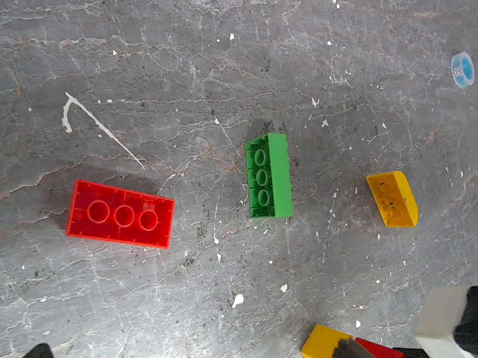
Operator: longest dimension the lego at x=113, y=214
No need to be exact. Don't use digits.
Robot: six centimetres
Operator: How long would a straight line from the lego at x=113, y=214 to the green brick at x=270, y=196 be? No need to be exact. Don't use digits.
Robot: thirteen centimetres
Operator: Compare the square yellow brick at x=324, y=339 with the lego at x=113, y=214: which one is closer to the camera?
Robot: the lego
